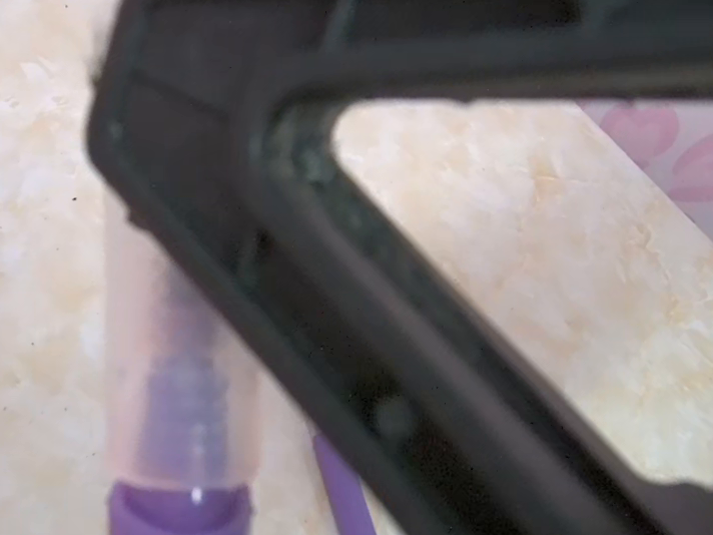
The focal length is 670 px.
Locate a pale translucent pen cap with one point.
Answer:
(178, 360)

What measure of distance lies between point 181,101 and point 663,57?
0.030m

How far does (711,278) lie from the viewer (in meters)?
0.622

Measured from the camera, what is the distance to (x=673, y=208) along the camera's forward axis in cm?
66.1

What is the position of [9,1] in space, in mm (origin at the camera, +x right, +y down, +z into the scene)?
(-222, -161, 402)

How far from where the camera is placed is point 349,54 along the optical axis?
46 mm

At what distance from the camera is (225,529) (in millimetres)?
63

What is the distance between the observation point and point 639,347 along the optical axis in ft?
1.715

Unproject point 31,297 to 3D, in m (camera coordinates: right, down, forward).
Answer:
(-0.157, 0.013, 0.299)

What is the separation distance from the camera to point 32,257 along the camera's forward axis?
12.21 inches

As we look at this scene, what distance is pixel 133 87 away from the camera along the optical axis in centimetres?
5.0

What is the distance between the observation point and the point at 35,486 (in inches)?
9.94
